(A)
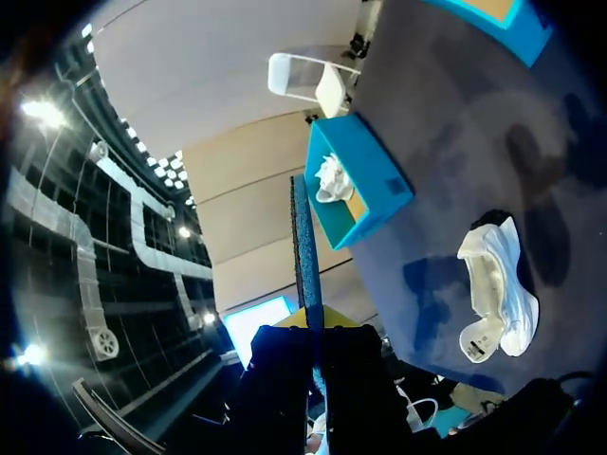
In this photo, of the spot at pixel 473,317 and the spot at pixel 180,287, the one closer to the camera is the spot at pixel 473,317.
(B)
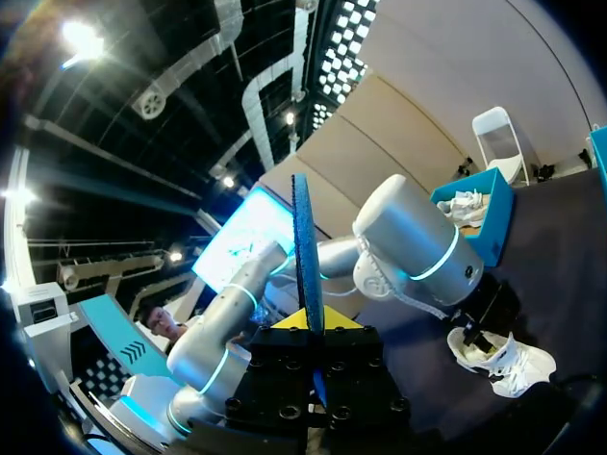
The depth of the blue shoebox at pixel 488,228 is 37.8 centimetres.
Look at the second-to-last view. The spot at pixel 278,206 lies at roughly 243.1 centimetres from the camera.
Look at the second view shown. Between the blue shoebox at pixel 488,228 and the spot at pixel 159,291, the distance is 733.0 centimetres.
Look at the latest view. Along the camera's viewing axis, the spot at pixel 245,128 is 529.1 centimetres out.
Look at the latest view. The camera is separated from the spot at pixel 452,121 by 129.5 centimetres.
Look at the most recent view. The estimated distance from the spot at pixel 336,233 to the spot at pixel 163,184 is 491.1 centimetres.
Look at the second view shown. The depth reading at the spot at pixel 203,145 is 462.3 centimetres.
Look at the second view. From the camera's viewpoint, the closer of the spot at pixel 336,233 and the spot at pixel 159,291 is the spot at pixel 336,233.
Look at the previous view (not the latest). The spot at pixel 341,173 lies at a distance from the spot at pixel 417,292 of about 45.1 centimetres.
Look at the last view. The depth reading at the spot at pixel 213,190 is 579.4 centimetres.
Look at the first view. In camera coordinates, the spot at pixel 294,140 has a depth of 253.9 centimetres.
